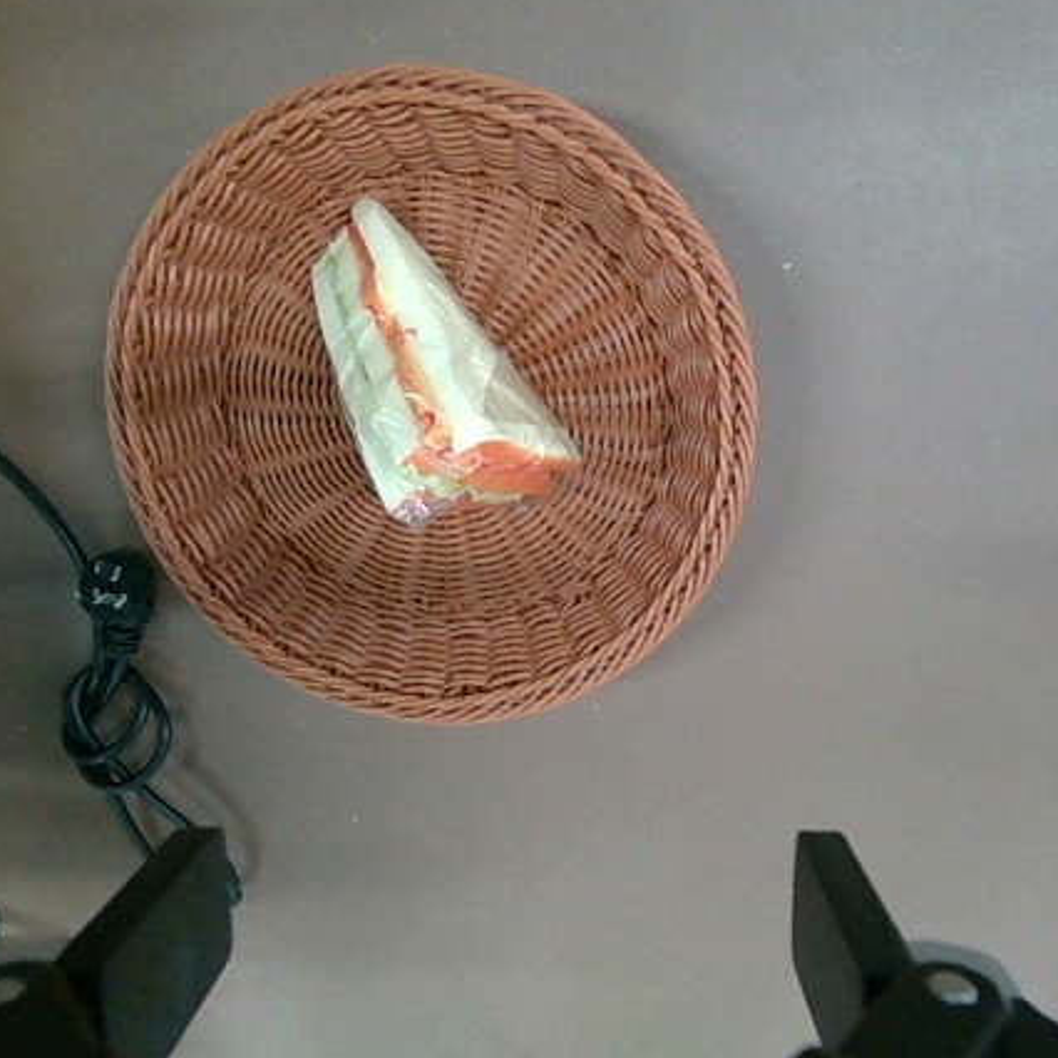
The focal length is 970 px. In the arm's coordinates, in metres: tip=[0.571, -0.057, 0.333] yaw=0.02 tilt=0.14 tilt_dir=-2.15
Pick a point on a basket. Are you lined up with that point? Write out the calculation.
Basket: at (497, 612)
Going straight down, the gripper lands at: (611, 464)
Error right in the picture: about -0.060 m
Error up in the picture: about -0.079 m
Picture right, in the arm's axes = (cos(yaw), sin(yaw)) = (cos(0.02), sin(0.02)) = (1.000, 0.020)
Picture up, in the arm's axes = (-sin(yaw), cos(yaw)) = (-0.020, 1.000)
Move = error right * picture right + error up * picture up = -0.060 * (1.000, 0.020) + (-0.079) * (-0.020, 1.000) = (-0.058, -0.080) m
Goal = tip + move = (0.571, -0.057) + (-0.058, -0.080) = (0.513, -0.137) m
Distance to move = sqrt((-0.058)^2 + (-0.080)^2) = 0.099 m
Lined up (within 0.02 m)? 0.099 >= 0.02, so no
